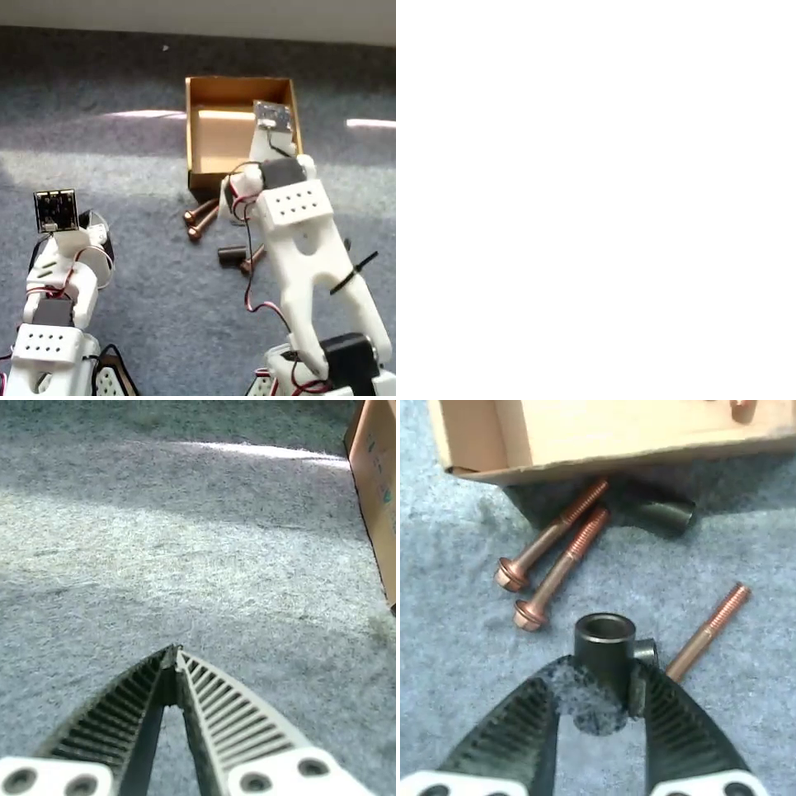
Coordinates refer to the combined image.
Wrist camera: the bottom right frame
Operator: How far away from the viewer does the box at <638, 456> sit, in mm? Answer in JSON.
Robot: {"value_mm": 137}
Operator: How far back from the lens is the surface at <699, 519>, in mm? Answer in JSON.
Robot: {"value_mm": 183}
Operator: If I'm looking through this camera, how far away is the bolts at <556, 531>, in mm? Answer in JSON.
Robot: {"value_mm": 186}
